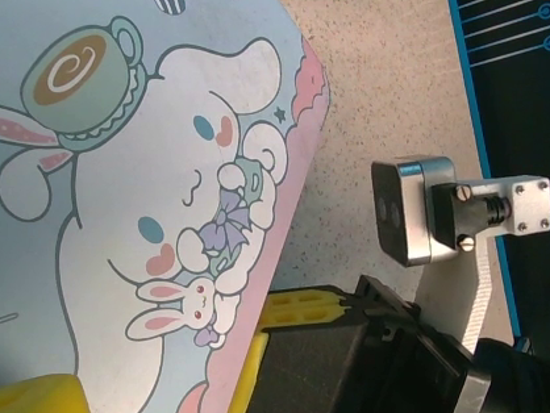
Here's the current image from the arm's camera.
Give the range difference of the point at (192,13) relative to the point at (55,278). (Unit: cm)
4 cm

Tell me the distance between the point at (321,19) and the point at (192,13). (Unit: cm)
22 cm

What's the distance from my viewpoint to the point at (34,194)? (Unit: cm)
11 cm

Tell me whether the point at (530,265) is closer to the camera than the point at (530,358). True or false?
False

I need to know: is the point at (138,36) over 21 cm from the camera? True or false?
False

